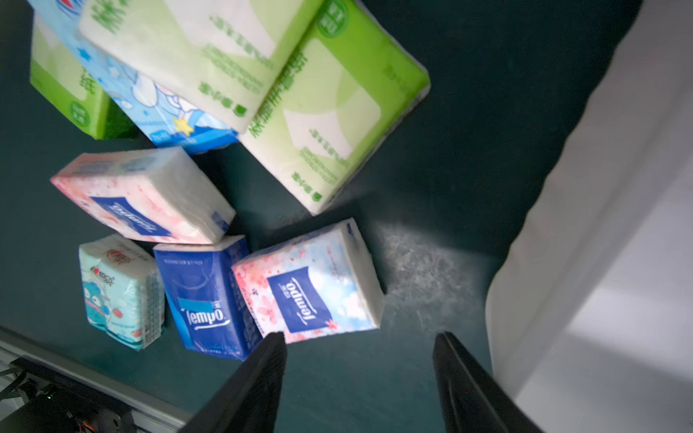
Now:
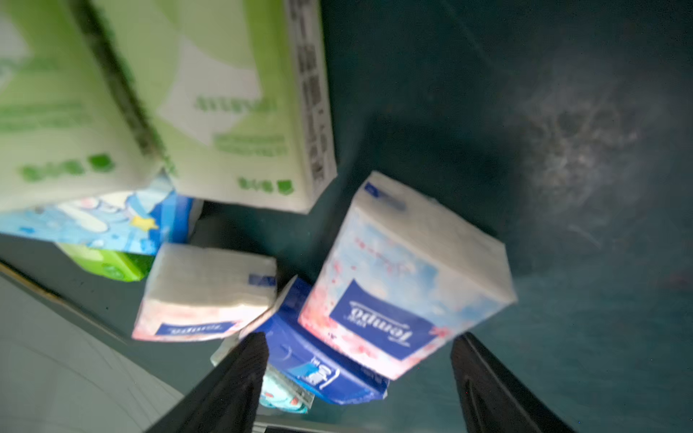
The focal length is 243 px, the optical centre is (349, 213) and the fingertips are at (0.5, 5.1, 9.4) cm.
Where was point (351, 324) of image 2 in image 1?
[278, 291]
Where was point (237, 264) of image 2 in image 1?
[212, 198]
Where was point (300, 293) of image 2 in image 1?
[241, 249]
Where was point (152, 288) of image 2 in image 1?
[153, 172]
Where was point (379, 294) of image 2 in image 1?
[316, 284]
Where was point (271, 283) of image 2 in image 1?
[223, 228]
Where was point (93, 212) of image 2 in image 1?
[160, 94]
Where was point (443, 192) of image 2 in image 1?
[374, 254]
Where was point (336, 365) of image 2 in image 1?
[230, 316]
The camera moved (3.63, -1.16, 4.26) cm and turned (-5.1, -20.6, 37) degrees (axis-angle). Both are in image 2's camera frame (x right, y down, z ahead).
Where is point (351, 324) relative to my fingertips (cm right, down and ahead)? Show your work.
Match in image 1: (278, 291)
Lens distortion: small
Without the rotation = (278, 291) rotated by (5.1, 20.6, -37) degrees = (415, 268)
Shift in x = 415 - 351 = 64 px
Pixels from centre = 415 - 349 = 66 px
Depth = (focal length * move right - pixels from centre * move ahead) / shift = (243 * 3.63 - 66 * 4.26) / 64 = (882.09 - 281.16) / 64 = 600.93 / 64 = 9.4 cm
Right of the camera ≈ 0.1 cm
Down from the camera ≈ 4.0 cm
From the fingertips = (right, down, depth) - fingertips = (0.1, 4.0, 9.4) - (0.5, 5.1, 9.4) = (-0.4, -1.1, 0.0) cm
Is that point where the fingertips would close? yes
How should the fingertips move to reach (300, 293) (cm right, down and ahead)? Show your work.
Match in image 1: (241, 249)
Lens distortion: small
Without the rotation = (241, 249) rotated by (5.1, 20.6, -37) degrees = (363, 253)
Shift in x = 363 - 300 = 63 px
Pixels from centre = 363 - 349 = 14 px
Depth = (focal length * move right - pixels from centre * move ahead) / shift = (243 * 3.63 - 14 * 4.26) / 63 = (882.09 - 59.64) / 63 = 822.45 / 63 = 13.1 cm
Right of the camera ≈ -2.7 cm
Down from the camera ≈ 4.0 cm
From the fingertips = (right, down, depth) - fingertips = (-2.7, 4.0, 13.1) - (0.5, 5.1, 9.4) = (-3.2, -1.1, 3.7) cm
Is that point where the fingertips would close? no
